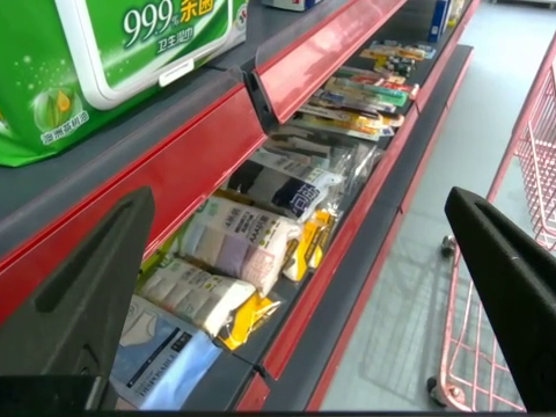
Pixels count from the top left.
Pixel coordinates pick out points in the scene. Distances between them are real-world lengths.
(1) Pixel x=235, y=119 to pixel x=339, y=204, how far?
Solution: 0.488 m.
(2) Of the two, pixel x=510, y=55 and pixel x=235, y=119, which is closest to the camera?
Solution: Pixel x=235, y=119.
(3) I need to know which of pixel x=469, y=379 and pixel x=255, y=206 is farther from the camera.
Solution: Pixel x=469, y=379.
